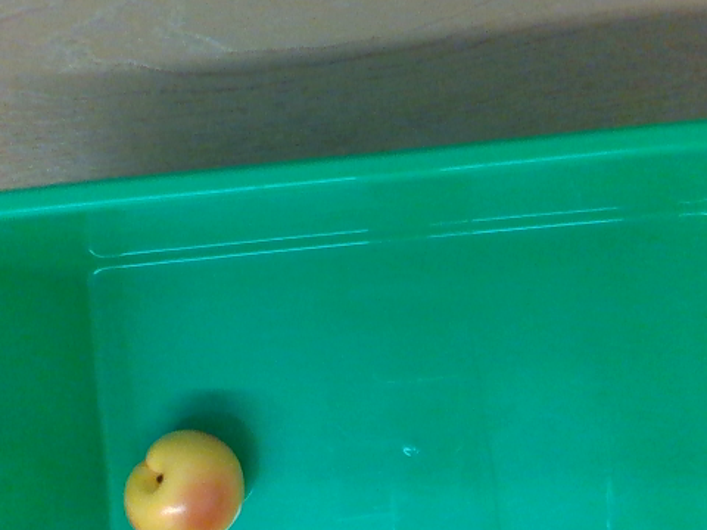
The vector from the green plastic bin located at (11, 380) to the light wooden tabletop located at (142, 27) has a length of 204 mm.
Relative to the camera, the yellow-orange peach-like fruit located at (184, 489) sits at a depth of 443 mm.
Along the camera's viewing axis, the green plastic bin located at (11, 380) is 420 mm out.
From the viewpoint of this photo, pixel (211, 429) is 496 mm away.
